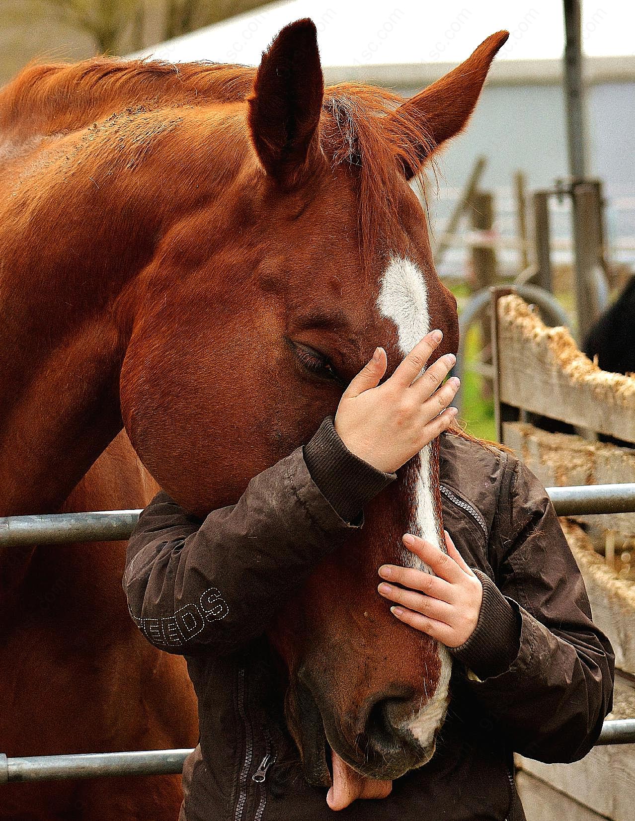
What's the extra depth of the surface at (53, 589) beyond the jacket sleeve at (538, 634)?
0.35 m.
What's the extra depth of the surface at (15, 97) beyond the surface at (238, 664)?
0.23 m.
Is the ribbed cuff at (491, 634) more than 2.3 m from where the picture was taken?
No.
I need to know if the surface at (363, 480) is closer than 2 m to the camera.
Yes.
